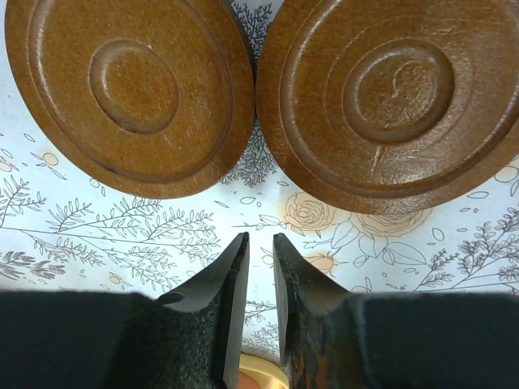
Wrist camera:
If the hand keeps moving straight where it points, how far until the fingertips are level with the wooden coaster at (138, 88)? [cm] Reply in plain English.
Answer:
It's 4.2 cm.
